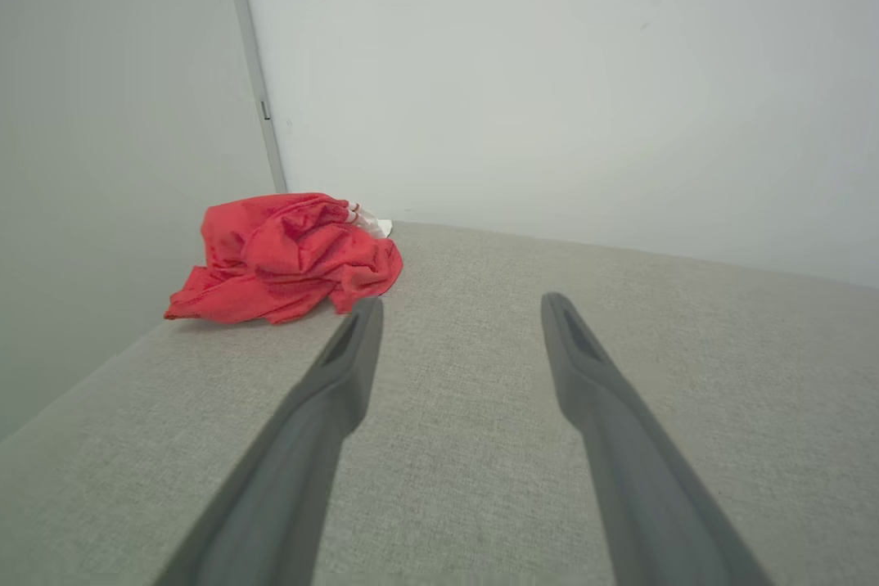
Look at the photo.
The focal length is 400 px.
Input: Let's figure out how wide the garment near (x=291, y=253) is. Give it in cm.
Output: about 10.9 cm
Input: Which one is more in the foreground, the garment near (x=291, y=253) or the grey vertical strip?
Output: the garment
Input: Sanity check: how long is the garment near (x=291, y=253) really? Give it in cm.
Output: about 17.2 cm
